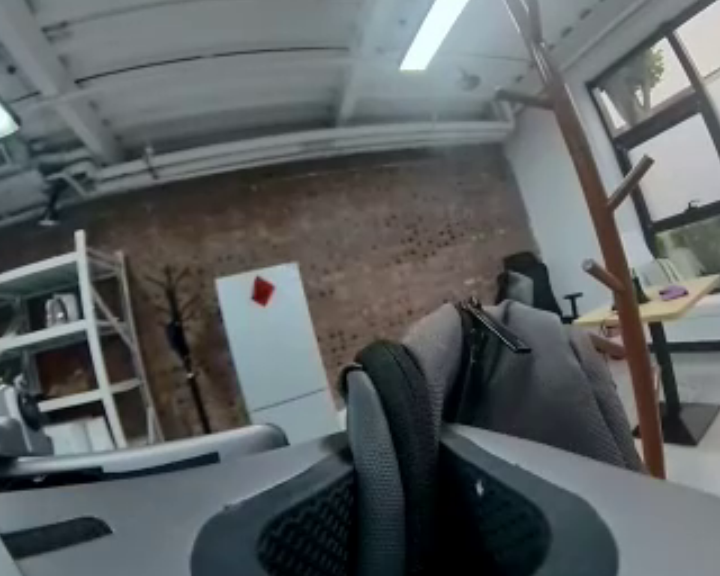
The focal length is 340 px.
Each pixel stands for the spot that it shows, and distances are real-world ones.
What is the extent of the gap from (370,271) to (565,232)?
1983 mm

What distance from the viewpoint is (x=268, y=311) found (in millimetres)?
2111

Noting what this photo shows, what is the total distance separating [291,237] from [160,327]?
1.273 meters

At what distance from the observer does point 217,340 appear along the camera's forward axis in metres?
2.622

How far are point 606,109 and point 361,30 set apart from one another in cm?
224.8

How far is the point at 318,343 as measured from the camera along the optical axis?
2.784 m

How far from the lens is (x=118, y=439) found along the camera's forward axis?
1811 millimetres

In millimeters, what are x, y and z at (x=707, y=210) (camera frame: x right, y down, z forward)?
(2640, -560, 1755)

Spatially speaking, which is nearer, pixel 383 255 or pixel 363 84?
pixel 363 84

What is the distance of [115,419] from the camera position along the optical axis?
1825 millimetres

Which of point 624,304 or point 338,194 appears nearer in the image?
point 624,304

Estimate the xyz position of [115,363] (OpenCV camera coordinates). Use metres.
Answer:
(-1.901, 0.599, 2.391)

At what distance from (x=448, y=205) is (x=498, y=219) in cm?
58.4

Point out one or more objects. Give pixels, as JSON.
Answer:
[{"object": "backpack", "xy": [529, 365]}, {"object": "black shoulder strap", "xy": [394, 430]}]

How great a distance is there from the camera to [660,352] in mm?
1289

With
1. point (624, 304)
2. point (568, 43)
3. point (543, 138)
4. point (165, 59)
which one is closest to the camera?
point (624, 304)

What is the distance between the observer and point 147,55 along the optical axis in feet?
5.535

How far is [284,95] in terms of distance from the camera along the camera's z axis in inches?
98.19
